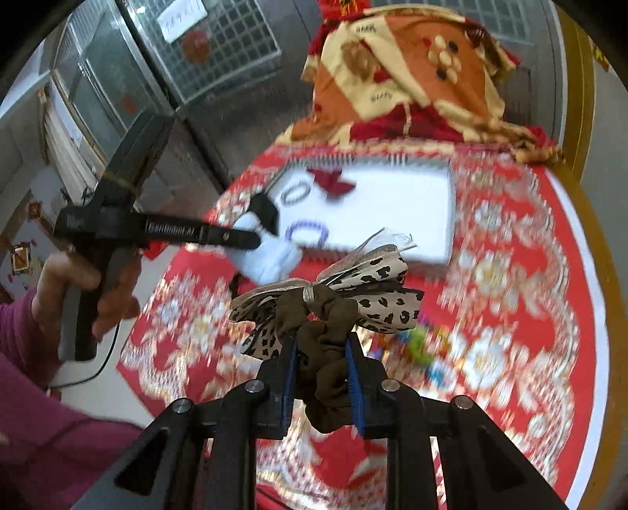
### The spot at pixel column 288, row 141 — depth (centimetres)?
The spot at pixel column 288, row 141 sits about 63.2 cm away.

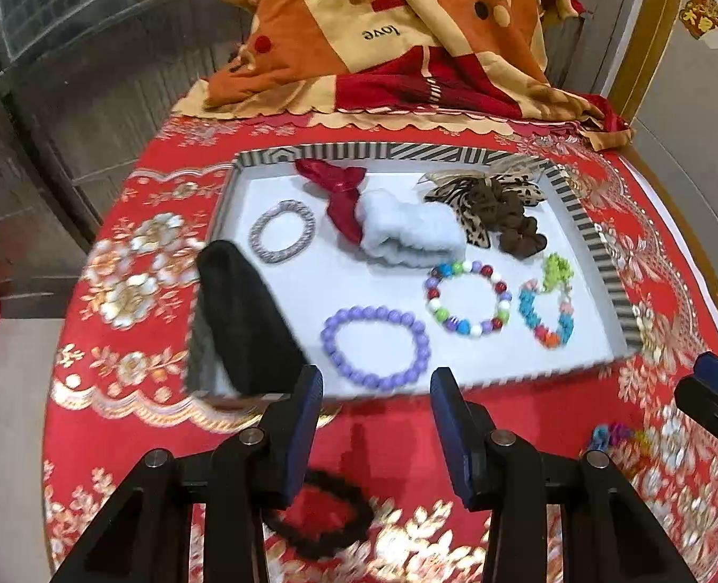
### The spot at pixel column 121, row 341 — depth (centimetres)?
The spot at pixel column 121, row 341 sits about 21.9 cm away.

